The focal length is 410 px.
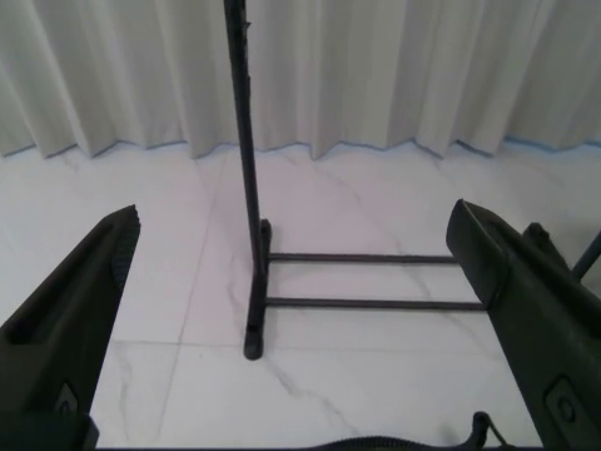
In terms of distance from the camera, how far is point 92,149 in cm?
135.7

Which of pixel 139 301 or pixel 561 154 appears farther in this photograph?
pixel 561 154

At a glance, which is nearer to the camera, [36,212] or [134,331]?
[134,331]

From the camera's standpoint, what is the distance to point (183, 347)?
2.792 feet

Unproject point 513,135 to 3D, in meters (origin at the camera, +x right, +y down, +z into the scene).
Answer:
(0.724, -0.306, 1.444)

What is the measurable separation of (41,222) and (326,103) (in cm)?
94.6

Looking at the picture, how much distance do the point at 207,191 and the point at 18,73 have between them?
2.339 ft

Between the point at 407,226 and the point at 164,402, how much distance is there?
77.1 centimetres

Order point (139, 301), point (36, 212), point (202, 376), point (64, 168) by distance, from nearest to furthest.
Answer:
point (202, 376) < point (139, 301) < point (36, 212) < point (64, 168)

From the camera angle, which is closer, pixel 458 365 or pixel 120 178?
pixel 458 365

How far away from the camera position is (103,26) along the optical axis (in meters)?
1.151

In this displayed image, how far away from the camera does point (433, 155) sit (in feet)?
4.657

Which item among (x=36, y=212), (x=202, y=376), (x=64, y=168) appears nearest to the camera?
(x=202, y=376)

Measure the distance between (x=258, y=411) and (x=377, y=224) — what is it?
0.613 metres

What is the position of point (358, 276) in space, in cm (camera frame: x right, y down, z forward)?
(14.2, 12.7, 102.0)

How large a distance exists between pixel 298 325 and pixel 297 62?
80.2 centimetres

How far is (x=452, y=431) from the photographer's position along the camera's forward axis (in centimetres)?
75.6

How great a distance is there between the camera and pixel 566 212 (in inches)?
48.08

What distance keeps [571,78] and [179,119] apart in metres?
1.233

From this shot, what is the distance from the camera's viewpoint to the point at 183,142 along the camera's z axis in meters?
1.442

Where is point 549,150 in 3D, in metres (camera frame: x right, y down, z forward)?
(0.843, -0.254, 1.451)

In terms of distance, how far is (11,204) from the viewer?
1182 millimetres

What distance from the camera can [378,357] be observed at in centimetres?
85.8
